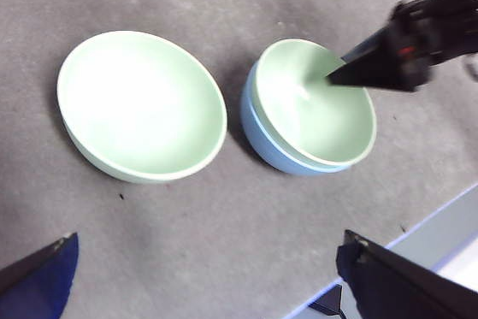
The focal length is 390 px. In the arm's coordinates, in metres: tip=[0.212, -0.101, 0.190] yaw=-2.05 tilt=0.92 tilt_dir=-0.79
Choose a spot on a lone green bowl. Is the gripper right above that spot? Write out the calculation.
Lone green bowl: at (140, 102)
Going straight down, the gripper lands at: (116, 317)
Gap right in the image ≈ -0.002 m
Gap up in the image ≈ 0.184 m
Image right, in the arm's axes = (cos(yaw), sin(yaw)) = (cos(-2.05), sin(-2.05)) = (-0.461, -0.887)
Image up, in the arm's axes = (-sin(yaw), cos(yaw)) = (0.887, -0.461)
Move = gap right × image right + gap up × image up = -0.002 × (-0.461, -0.887) + 0.184 × (0.887, -0.461) = (0.164, -0.083) m
New position = tip + move = (0.212, -0.101) + (0.164, -0.083) = (0.376, -0.184) m
Distance to move = √(0.164² + (-0.083)²) = 0.184 m
Lined up (within 0.02 m)? 0.184 ≥ 0.02, so no
